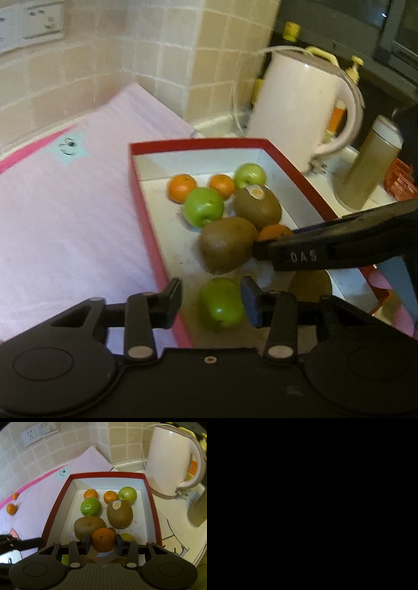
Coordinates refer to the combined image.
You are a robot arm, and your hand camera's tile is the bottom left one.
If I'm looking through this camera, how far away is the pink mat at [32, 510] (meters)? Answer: about 0.293 m
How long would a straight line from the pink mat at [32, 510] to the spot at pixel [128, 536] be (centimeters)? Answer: about 34.2 cm
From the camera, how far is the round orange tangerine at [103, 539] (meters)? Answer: about 0.124 m
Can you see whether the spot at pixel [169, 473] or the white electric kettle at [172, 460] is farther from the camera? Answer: the spot at pixel [169, 473]
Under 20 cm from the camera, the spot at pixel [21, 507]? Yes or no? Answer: no
